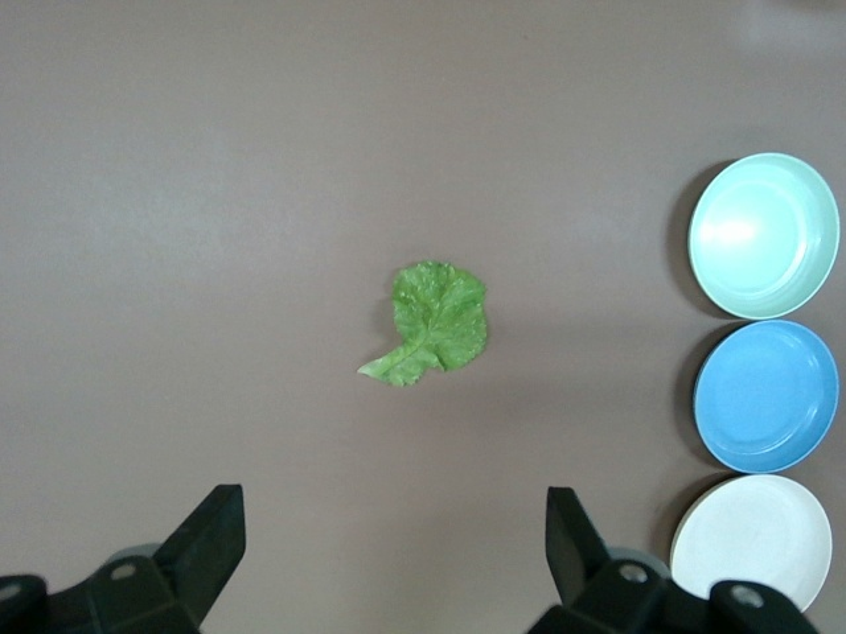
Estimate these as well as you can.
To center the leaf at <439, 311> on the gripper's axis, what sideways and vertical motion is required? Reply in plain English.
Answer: The alignment correction needed for the leaf at <439, 311> in the gripper's own frame is 0.9 in right and 1.5 in up.
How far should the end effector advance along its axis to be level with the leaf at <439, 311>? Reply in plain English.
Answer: The leaf at <439, 311> lies ahead of the gripper tips, along the gripper axis, by 16.8 in.
